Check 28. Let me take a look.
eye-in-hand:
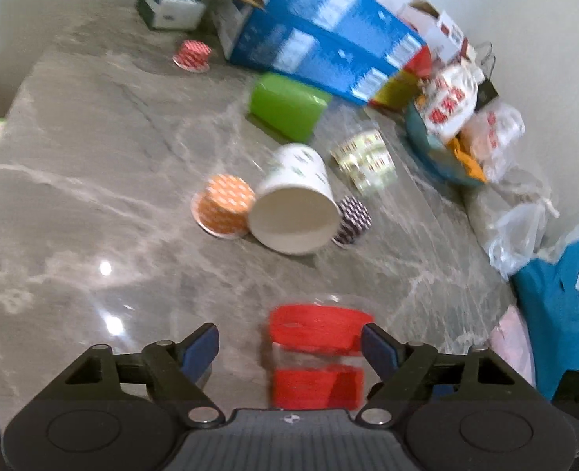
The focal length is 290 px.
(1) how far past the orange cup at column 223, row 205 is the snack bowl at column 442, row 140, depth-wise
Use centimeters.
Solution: 28.6 cm
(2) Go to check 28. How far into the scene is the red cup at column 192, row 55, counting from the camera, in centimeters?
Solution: 31.7 cm
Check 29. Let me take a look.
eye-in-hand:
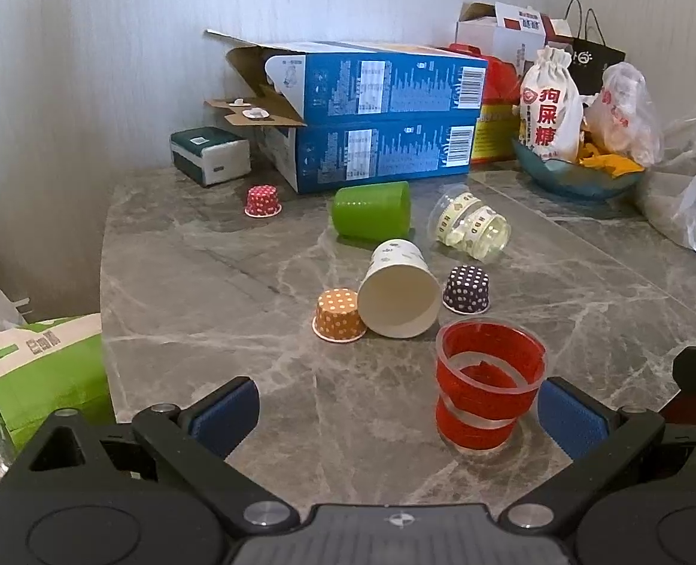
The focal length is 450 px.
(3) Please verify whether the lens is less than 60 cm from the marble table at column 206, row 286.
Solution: yes
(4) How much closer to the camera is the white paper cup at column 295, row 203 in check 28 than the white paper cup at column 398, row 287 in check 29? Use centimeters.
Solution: 15.0 cm
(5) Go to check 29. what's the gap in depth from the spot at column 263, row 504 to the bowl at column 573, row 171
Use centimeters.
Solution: 52.5 cm
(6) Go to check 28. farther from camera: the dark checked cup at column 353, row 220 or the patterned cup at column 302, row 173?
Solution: the dark checked cup
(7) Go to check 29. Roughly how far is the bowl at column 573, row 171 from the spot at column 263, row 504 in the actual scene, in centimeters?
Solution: 66.0 cm
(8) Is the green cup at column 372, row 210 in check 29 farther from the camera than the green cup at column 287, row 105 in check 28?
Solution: yes
